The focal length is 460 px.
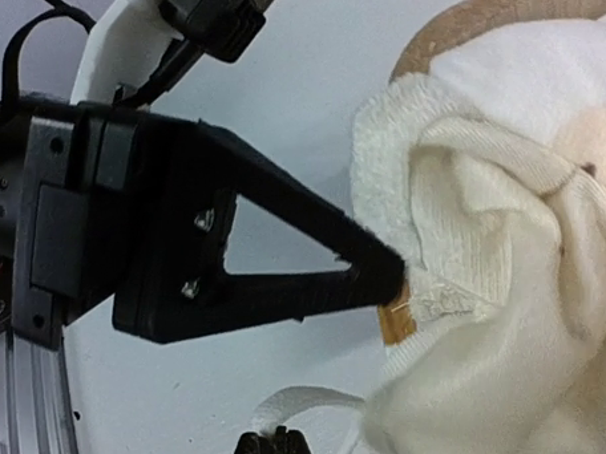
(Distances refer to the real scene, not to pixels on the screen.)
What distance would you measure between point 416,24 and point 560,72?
32.7cm

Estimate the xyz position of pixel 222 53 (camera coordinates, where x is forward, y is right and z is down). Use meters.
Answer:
(0.135, -0.025, -0.055)

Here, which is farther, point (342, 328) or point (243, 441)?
point (342, 328)

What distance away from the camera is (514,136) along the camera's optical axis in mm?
81

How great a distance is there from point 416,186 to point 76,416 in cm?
26.8

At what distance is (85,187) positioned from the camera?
0.10 meters

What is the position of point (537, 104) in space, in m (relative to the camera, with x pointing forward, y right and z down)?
(0.079, 0.046, -0.024)

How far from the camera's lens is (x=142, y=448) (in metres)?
0.23

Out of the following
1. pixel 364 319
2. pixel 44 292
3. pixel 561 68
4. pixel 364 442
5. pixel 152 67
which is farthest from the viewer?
pixel 364 319

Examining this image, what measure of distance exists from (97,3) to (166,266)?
0.44 m

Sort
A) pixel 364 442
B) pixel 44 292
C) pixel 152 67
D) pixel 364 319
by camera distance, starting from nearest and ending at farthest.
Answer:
pixel 44 292, pixel 152 67, pixel 364 442, pixel 364 319

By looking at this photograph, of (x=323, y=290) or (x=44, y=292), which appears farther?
(x=323, y=290)

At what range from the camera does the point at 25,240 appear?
0.10m

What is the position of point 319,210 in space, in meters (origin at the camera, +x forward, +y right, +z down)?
(0.133, 0.005, -0.005)

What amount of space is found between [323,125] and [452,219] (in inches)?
9.81

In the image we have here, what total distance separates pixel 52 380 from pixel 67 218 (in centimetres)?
22.9

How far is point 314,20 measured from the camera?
428mm

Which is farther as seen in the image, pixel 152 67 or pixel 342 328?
pixel 342 328

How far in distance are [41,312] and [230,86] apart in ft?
1.12

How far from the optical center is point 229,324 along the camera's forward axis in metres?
0.14

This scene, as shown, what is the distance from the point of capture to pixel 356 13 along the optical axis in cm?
40.8

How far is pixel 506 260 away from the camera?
0.282 feet

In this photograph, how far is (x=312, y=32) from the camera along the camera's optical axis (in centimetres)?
41.4
